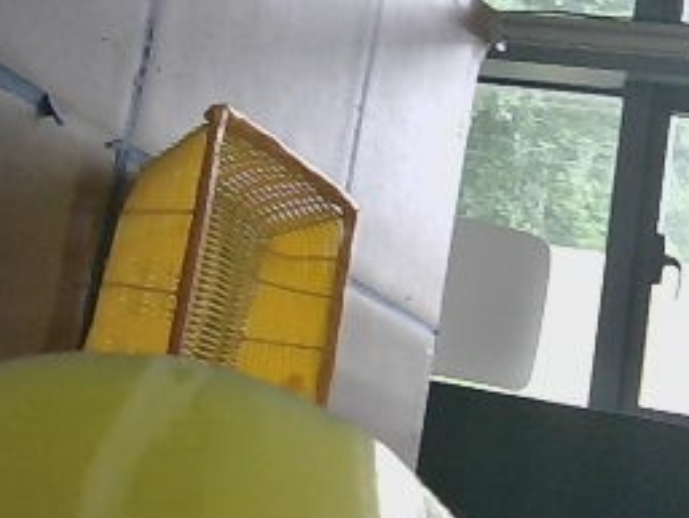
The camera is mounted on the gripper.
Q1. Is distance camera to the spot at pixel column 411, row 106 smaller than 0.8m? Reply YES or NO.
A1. NO.

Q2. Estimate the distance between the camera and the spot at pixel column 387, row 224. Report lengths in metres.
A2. Around 1.276m.

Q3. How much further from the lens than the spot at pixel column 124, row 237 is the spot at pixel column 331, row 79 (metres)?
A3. Around 0.341m.

